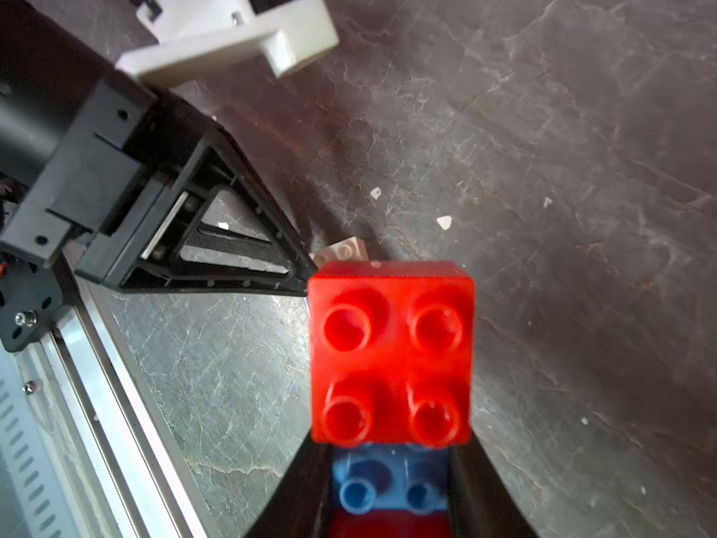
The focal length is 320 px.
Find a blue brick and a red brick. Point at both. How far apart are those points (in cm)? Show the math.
Blue brick: at (391, 487), depth ≈ 7.0 cm
Red brick: at (391, 352), depth ≈ 5.9 cm
Difference across the image ≈ 3.1 cm
Depth difference = 7.0 - 5.9 = 1.1 cm
Straight-line distance = √(difference across the image² + depth difference²) = √(3.1² + 1.1²) = 3.3 cm
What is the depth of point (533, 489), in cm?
17.2
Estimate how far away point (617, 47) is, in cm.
18.7
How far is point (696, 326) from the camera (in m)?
0.164
